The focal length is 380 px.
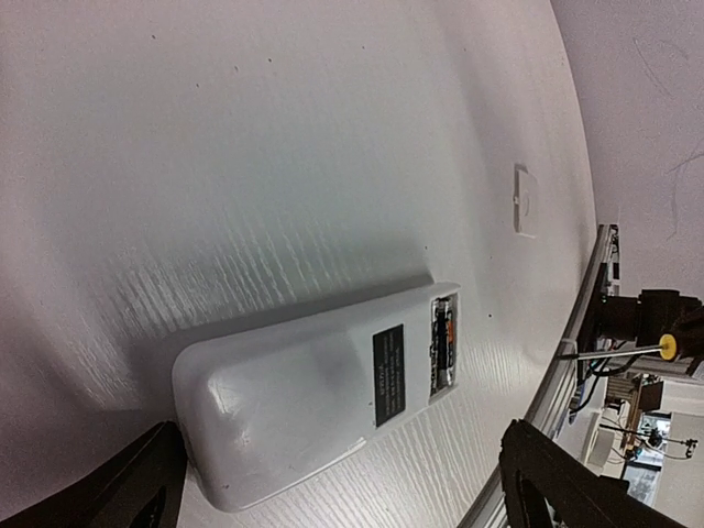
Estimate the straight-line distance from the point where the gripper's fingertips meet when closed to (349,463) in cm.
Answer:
6.5

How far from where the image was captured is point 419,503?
18.9 centimetres

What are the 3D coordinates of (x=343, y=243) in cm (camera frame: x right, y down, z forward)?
(0.1, -0.5, 13.9)

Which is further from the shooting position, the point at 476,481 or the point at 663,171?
the point at 663,171

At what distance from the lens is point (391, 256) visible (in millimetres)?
157

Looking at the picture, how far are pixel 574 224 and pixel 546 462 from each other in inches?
16.24

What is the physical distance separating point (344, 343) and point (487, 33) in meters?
0.247

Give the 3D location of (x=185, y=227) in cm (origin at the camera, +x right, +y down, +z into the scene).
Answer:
(-4.4, -0.8, 9.9)

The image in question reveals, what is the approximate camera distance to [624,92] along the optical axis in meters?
0.413

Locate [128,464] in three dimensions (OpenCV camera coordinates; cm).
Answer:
(-4.9, 4.7, 6.7)

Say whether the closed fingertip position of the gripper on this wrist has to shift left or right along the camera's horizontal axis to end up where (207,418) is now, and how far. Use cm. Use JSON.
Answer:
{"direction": "left", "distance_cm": 3.3}

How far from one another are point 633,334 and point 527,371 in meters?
0.241

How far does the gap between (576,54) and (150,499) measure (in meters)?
0.642

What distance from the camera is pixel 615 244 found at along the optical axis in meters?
0.542

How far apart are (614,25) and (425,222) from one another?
0.519 m

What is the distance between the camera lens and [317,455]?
109 mm

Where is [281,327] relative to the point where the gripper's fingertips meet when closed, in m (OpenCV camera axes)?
(-0.018, -0.032, 0.014)

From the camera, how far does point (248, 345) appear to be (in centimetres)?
9.5

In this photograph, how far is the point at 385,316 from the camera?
0.426 ft

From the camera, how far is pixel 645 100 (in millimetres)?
397

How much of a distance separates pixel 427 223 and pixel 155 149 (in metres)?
0.125

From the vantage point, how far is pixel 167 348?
0.313ft

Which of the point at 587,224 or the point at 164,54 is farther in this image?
the point at 587,224

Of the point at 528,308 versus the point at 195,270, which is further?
the point at 528,308

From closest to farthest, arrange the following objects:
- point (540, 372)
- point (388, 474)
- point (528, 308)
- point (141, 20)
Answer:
1. point (141, 20)
2. point (388, 474)
3. point (528, 308)
4. point (540, 372)

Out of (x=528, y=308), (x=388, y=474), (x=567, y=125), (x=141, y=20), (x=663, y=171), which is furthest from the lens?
(x=663, y=171)

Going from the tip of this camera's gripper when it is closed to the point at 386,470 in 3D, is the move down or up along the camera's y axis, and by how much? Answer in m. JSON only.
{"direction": "down", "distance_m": 0.052}
